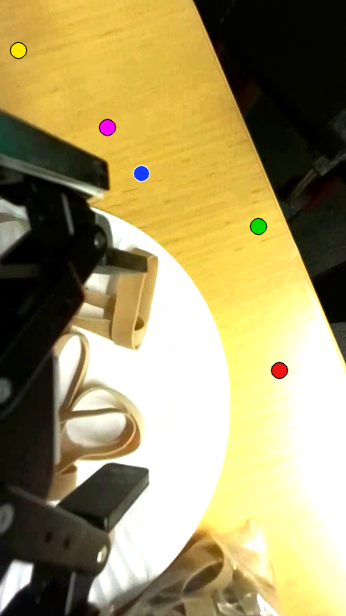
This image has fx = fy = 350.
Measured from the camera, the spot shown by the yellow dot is 22.9 centimetres away.
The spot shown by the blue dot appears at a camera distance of 21.8 centimetres.
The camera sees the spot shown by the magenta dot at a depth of 22.2 centimetres.
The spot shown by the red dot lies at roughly 20.4 centimetres from the camera.
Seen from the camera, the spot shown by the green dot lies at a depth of 21.4 centimetres.
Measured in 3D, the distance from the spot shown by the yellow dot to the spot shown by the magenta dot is 8.0 centimetres.
